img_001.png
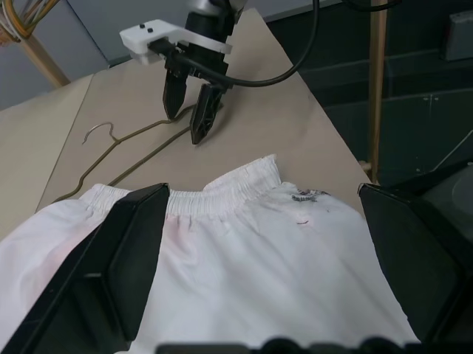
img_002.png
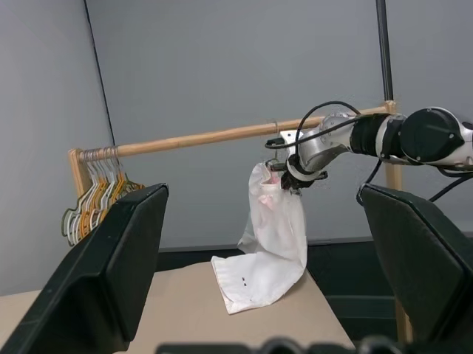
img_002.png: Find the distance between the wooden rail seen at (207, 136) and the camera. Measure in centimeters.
Approx. 70.1 centimeters
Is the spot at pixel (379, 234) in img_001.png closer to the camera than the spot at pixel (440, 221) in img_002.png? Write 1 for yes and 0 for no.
0
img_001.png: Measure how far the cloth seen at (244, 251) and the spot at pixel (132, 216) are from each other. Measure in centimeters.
Approx. 17.8 centimeters
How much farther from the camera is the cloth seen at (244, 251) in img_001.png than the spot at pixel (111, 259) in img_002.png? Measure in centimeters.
17.9 centimeters
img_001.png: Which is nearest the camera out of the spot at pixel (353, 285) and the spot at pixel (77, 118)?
The spot at pixel (353, 285)
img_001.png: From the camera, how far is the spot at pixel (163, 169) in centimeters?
Approx. 35.4 centimeters
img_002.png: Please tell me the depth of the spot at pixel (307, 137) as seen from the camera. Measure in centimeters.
Approx. 51.7 centimeters
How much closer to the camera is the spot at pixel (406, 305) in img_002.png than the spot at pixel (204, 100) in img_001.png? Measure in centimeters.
25.0 centimeters
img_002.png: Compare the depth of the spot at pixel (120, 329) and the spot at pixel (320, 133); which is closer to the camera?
The spot at pixel (120, 329)
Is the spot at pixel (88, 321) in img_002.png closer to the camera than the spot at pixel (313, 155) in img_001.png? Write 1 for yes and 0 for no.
1
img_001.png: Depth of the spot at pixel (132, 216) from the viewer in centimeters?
Approx. 7.4 centimeters
